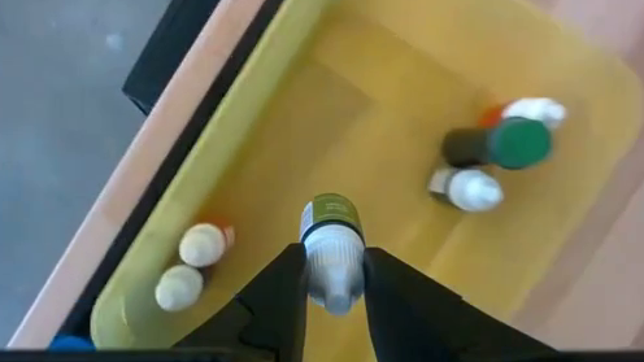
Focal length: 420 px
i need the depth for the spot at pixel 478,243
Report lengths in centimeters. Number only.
21.8

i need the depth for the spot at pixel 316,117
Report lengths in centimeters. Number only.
20.9

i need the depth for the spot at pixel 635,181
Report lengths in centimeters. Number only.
22.2

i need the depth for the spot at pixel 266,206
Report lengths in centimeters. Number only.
20.8

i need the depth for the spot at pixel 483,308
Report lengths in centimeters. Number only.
22.0

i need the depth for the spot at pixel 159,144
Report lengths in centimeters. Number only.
20.4

